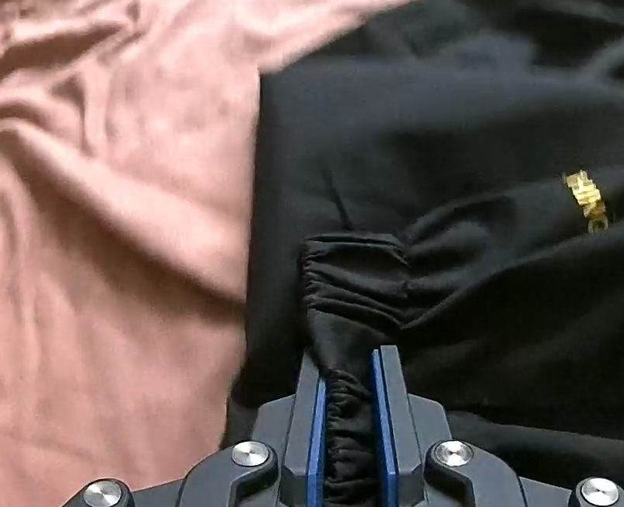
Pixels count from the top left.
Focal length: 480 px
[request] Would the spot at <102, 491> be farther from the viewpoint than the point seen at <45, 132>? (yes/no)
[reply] No.
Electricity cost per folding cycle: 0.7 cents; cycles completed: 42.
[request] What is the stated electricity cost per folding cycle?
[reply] 0.7 cents
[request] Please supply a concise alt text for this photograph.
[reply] Gripper jaws around a black garment's gathered edge
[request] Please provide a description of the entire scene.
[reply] A black garment with a gathered, elasticated edge and small gold lettering lies on a wrinkled pinkish fabric. At the bottom of the image, a dark grey gripper with blue-lined jaws is positioned on either side of the gathered edge.
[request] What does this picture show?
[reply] The picture shows a two-jawed gripper positioned at the elasticated edge of a black garment that is spread over a pink fabric.
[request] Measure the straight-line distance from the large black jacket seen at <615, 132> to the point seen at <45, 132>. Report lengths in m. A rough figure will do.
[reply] 0.30 m.
